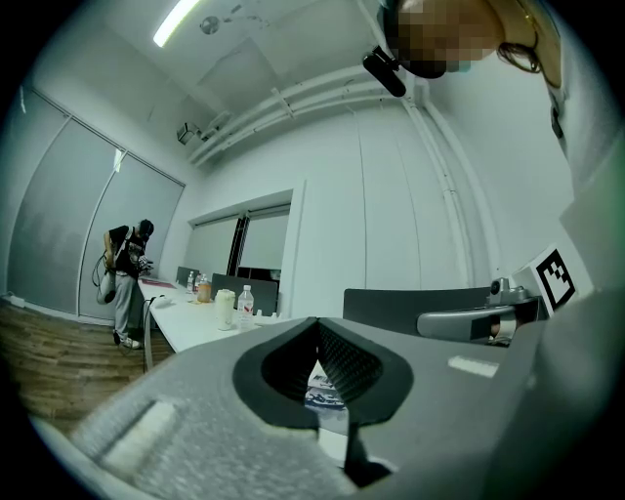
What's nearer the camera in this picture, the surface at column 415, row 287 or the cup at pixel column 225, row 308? cup at pixel column 225, row 308
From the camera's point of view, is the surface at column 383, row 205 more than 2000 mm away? No.
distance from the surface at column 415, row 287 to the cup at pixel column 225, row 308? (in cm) 96.0
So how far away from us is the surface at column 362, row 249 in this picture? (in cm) 85.1
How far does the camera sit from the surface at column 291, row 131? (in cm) 150.8
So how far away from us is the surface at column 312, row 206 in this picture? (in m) 1.077
